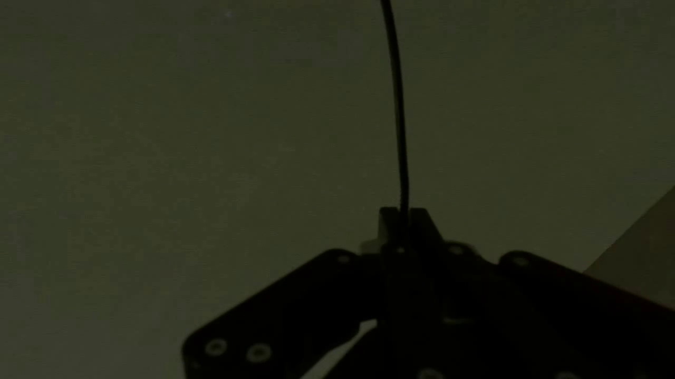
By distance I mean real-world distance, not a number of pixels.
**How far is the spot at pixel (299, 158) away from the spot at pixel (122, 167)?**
9.8 cm

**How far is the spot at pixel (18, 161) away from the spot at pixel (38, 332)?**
11.5 cm

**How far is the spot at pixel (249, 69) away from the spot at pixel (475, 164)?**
15.0 cm

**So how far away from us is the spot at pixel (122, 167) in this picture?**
21.3 cm

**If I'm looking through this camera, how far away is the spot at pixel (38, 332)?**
24.4 cm

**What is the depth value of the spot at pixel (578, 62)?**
23.2 cm

